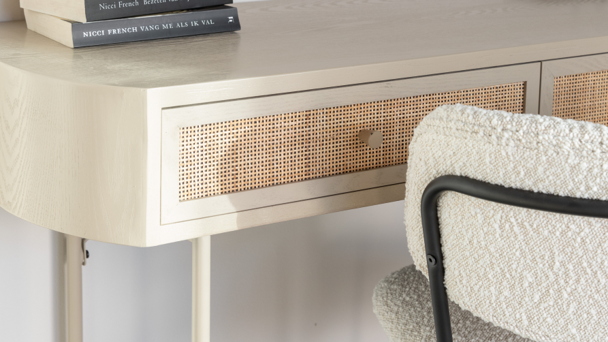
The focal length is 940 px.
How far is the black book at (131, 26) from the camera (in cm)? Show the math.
Edges: (29, 28), (240, 25)
Physical size ~ 26.0 cm
Size in the image = sqrt((240 - 29)**2 + (28 - 25)**2) = 211 px
Distance from the camera = focal length * physical size / size in the image = 940 * 26.0 / 211 = 115.8 cm
